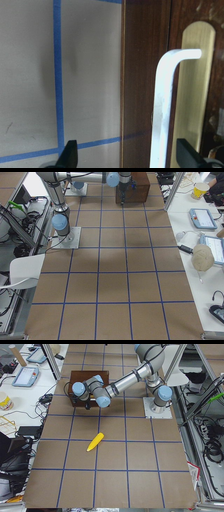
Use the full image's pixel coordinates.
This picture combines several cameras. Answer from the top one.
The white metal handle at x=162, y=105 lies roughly 6 cm from the fingertips.
